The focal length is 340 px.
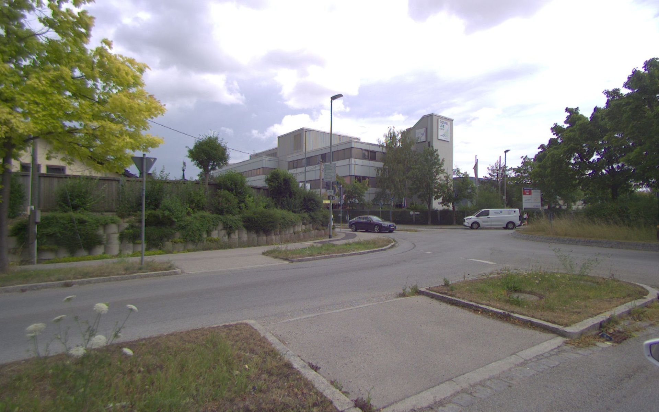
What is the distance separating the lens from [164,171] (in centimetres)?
1601

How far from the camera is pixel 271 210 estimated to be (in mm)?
17459

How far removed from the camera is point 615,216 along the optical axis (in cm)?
1800

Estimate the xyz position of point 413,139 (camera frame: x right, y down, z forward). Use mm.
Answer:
(14041, -11292, 58040)

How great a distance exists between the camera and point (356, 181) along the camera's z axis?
150 ft

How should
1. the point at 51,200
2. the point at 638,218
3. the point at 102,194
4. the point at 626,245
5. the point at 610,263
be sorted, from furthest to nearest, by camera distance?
the point at 638,218 > the point at 102,194 > the point at 51,200 > the point at 626,245 > the point at 610,263

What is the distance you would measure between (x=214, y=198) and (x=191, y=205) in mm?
1118

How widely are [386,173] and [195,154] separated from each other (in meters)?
39.0

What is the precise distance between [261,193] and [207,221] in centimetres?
415

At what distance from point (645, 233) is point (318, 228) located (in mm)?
16103

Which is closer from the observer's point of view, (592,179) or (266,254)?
(266,254)

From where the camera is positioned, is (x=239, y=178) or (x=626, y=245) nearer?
(x=626, y=245)

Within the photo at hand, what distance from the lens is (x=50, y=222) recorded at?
40.2ft

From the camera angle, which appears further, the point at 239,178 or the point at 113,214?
the point at 239,178

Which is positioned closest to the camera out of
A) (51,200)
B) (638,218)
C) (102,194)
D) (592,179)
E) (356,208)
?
(51,200)

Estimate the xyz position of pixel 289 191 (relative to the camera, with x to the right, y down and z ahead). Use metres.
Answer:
(-2.82, -1.11, 22.53)

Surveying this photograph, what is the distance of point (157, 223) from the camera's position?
14.3 meters

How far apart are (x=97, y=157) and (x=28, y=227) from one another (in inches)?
194

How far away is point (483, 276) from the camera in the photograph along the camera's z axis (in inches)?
271

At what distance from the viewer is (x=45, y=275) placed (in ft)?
23.2

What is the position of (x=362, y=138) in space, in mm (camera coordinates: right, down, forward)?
(5001, -11084, 55870)

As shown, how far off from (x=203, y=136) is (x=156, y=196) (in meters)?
3.68

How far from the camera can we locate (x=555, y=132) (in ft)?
80.3
